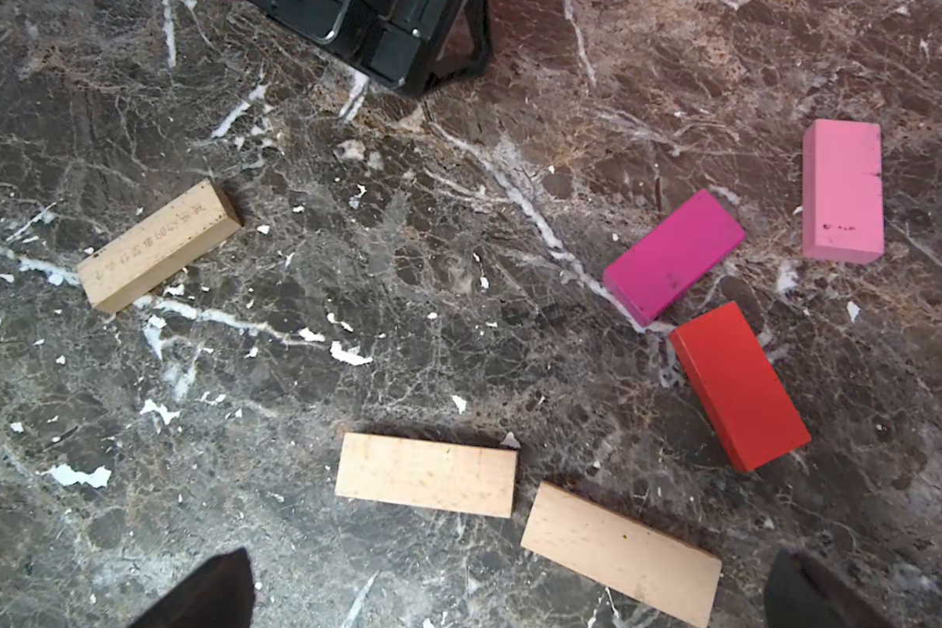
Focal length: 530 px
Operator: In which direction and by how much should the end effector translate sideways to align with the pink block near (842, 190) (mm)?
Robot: 152 mm right
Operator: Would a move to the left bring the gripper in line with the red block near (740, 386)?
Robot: no
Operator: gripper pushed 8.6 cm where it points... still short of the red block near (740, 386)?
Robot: yes
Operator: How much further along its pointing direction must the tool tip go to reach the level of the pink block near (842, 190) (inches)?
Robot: 6.7 in
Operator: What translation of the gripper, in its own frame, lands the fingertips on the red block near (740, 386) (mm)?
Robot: 97 mm right, 48 mm down and 117 mm forward
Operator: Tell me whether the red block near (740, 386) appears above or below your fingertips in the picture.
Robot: above
